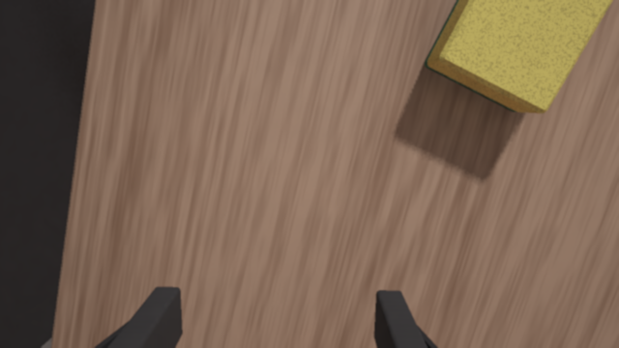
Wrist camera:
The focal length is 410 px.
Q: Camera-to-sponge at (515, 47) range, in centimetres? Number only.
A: 19.3
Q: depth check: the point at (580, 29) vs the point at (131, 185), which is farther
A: point at (131, 185)
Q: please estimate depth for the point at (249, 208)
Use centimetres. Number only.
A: 24.4
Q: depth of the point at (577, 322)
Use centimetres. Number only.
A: 25.1
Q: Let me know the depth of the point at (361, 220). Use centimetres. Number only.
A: 24.4
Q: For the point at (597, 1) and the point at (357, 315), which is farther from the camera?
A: point at (357, 315)
